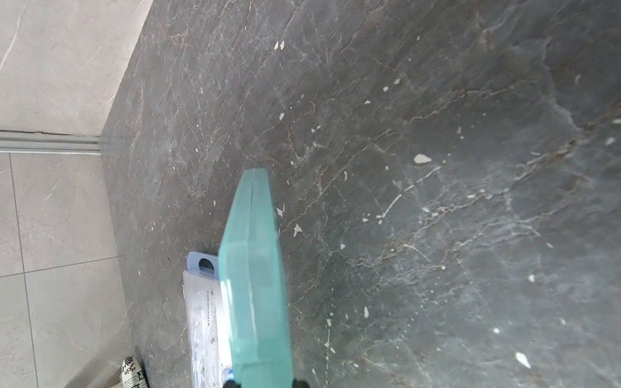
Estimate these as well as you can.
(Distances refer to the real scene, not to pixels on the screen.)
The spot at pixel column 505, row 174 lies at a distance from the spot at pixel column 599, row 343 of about 0.075 m.
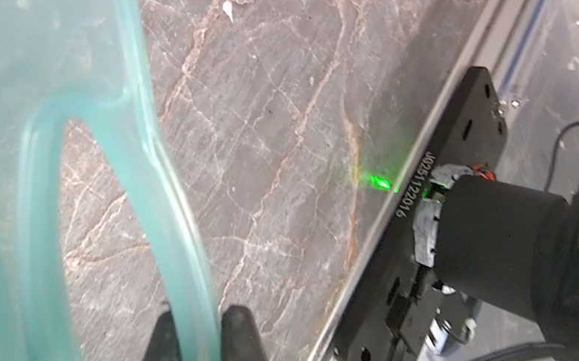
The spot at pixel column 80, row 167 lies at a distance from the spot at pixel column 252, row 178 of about 0.080 m.
